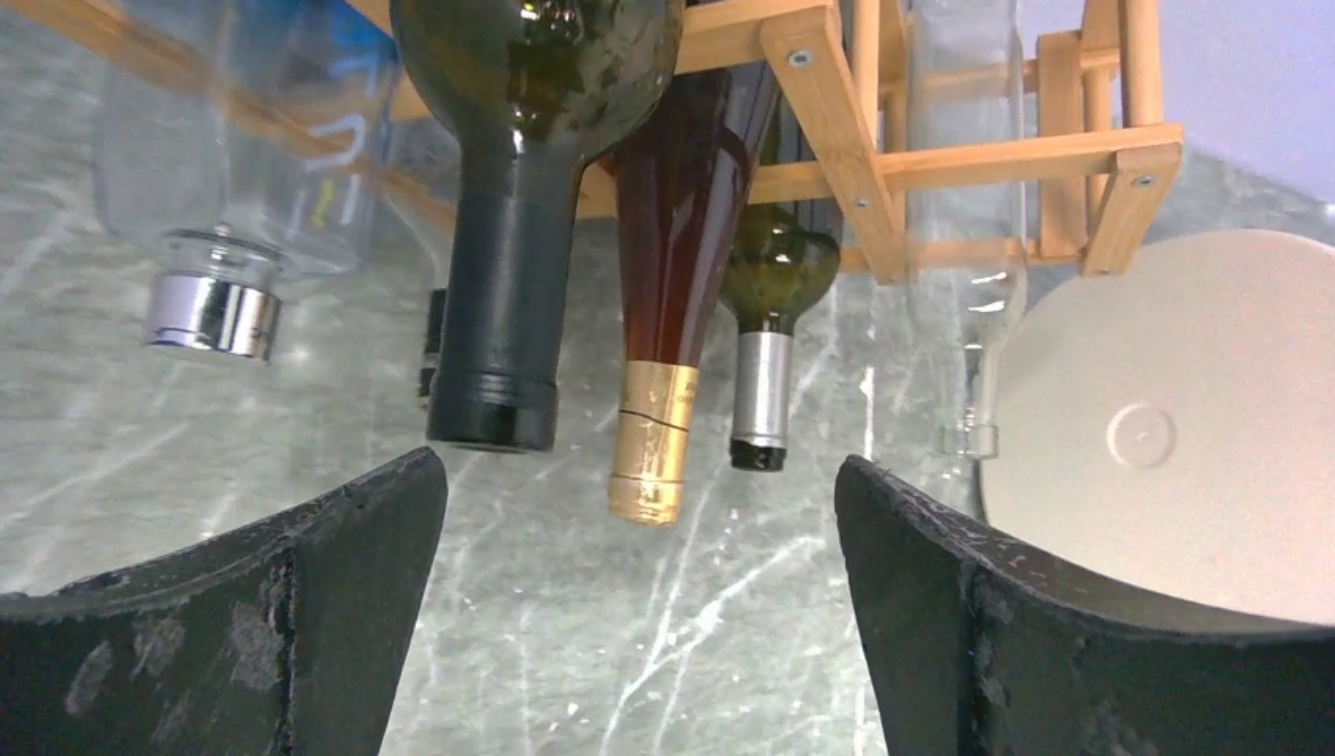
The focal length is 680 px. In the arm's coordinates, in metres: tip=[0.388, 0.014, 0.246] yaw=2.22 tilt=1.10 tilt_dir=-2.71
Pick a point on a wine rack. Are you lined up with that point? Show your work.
Wine rack: pixel (1101, 166)
Where the gripper would land, going straight down: (476, 480)
Error right in the picture ≈ 0.196 m
Error up in the picture ≈ 0.120 m
Picture right, in the arm's axes = (cos(yaw), sin(yaw)) = (cos(2.22), sin(2.22)) = (-0.605, 0.797)
Picture up, in the arm's axes = (-sin(yaw), cos(yaw)) = (-0.797, -0.605)
Move = error right × picture right + error up × picture up = 0.196 × (-0.605, 0.797) + 0.120 × (-0.797, -0.605) = (-0.214, 0.084) m
New position = tip + move = (0.388, 0.014) + (-0.214, 0.084) = (0.174, 0.098) m
Length of the move = √((-0.214)² + 0.084²) = 0.230 m
Lined up (within 0.02 m)? 0.230 ≥ 0.02, so no
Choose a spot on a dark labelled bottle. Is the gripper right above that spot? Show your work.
Dark labelled bottle: pixel (540, 74)
Where the gripper would land, going straight down: (476, 480)
Error right in the picture ≈ -0.025 m, ignoring height (the point only appears right of the landing spot because of the viewpoint)
Error up in the picture ≈ 0.088 m
Picture right, in the arm's axes = (cos(yaw), sin(yaw)) = (cos(2.22), sin(2.22)) = (-0.605, 0.797)
Picture up, in the arm's axes = (-sin(yaw), cos(yaw)) = (-0.797, -0.605)
Move = error right × picture right + error up × picture up = -0.025 × (-0.605, 0.797) + 0.088 × (-0.797, -0.605) = (-0.055, -0.073) m
New position = tip + move = (0.388, 0.014) + (-0.055, -0.073) = (0.333, -0.059) m
Length of the move = √((-0.055)² + (-0.073)²) = 0.091 m
Lined up (within 0.02 m)? 0.091 ≥ 0.02, so no
